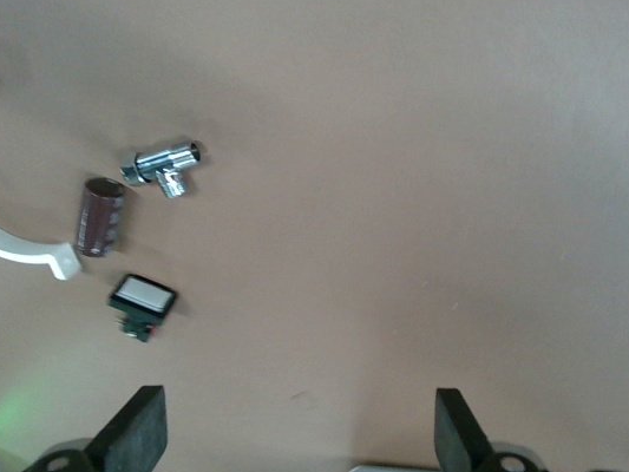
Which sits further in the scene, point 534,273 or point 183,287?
point 183,287

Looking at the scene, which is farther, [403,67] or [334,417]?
[334,417]

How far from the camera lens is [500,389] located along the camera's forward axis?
430 millimetres

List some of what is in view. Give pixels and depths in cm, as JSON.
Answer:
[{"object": "small black switch", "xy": [143, 301], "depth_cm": 39.7}, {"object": "chrome fitting", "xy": [163, 166], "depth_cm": 34.7}, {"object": "brown cylinder", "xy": [99, 217], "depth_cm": 36.7}]

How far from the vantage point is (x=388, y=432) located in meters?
0.472

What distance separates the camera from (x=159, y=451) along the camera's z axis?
14.6 centimetres

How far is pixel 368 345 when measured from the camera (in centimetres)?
42.4

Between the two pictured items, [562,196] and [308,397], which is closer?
[562,196]

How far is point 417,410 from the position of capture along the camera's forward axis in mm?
454

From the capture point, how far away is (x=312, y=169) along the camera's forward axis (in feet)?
1.162

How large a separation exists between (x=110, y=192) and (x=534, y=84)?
32.3cm

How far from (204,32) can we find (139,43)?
0.160 ft

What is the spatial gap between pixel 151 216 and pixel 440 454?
1.042ft

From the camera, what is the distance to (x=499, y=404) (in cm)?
43.9

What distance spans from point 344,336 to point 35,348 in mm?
319

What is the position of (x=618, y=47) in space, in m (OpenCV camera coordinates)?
(0.200, -0.123, 0.292)

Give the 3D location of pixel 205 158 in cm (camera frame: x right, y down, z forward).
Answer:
(-8.4, -6.0, 36.0)

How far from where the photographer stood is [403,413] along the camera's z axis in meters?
0.459
